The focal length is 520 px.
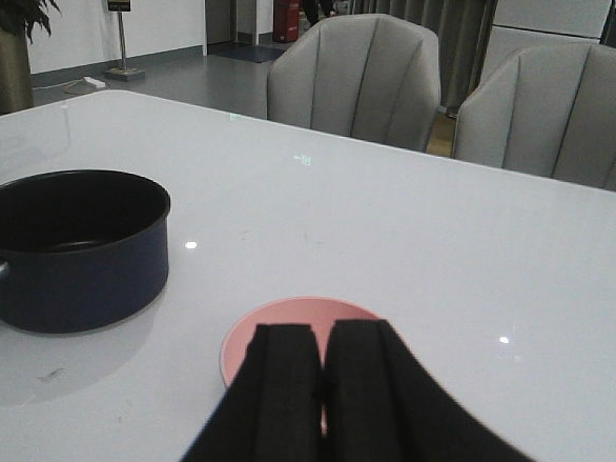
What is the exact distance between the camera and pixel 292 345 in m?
0.104

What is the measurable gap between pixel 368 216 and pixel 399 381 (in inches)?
23.84

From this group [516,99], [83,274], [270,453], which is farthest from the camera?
[516,99]

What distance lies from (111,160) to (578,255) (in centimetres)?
66.8

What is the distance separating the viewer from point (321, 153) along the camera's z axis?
895 millimetres

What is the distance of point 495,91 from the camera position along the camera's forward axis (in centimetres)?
121.6

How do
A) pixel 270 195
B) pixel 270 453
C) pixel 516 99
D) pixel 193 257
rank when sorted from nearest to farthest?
pixel 270 453
pixel 193 257
pixel 270 195
pixel 516 99

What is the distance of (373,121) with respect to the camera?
4.676 ft

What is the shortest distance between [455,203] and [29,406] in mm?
577

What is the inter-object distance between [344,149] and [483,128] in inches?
18.89

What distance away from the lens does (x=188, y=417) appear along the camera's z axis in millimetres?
382

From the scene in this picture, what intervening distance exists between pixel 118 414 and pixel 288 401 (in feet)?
1.112

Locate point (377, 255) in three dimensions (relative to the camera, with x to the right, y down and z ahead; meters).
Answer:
(0.082, 0.028, 0.605)

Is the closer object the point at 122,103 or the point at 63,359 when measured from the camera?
the point at 63,359

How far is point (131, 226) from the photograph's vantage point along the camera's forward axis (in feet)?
1.885

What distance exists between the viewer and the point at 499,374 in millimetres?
446

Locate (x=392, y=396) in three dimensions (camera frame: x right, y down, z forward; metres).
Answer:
(0.015, 0.029, 0.091)

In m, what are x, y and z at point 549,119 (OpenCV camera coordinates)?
(0.573, -0.265, 1.232)

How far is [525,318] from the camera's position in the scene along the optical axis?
0.518 metres

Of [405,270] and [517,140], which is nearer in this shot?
[405,270]

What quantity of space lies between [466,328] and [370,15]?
3.812 ft

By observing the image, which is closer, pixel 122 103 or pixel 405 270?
pixel 405 270

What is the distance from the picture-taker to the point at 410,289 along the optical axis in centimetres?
54.7
